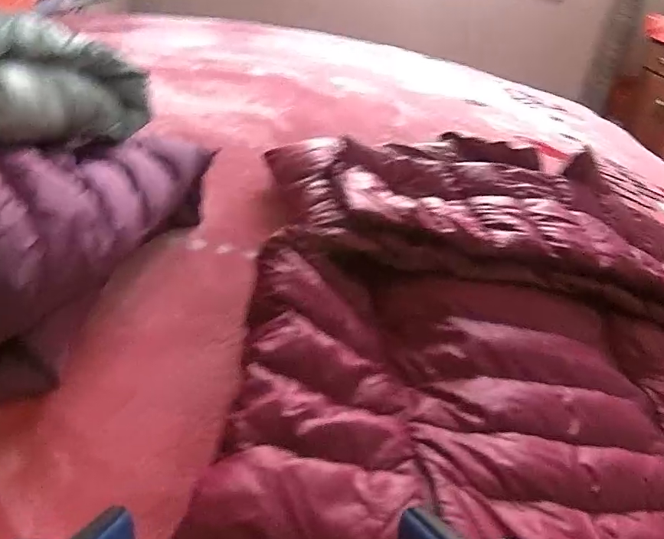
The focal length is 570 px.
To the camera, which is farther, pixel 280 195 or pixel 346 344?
pixel 280 195

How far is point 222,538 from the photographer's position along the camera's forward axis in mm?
165

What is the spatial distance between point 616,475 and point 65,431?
253mm

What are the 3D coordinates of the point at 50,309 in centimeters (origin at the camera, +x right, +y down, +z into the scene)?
(-12.0, 1.4, 22.5)

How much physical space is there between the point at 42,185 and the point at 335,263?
17.0cm

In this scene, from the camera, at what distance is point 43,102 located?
259 mm

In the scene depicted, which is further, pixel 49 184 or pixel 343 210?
pixel 343 210

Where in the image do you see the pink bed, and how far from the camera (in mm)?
(5, 445), 204 mm

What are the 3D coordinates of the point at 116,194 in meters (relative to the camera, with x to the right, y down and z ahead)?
(-0.111, -0.042, 0.286)

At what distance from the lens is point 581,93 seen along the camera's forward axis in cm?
235.4

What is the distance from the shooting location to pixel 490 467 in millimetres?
228

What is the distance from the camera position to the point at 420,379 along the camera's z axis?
0.298 meters

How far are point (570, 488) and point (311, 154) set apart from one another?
313 millimetres

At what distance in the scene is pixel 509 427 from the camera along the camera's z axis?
260 mm

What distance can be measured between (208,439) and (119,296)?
0.397 feet

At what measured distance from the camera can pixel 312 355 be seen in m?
0.251

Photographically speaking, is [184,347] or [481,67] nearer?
[184,347]

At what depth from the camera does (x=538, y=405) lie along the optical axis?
271 mm
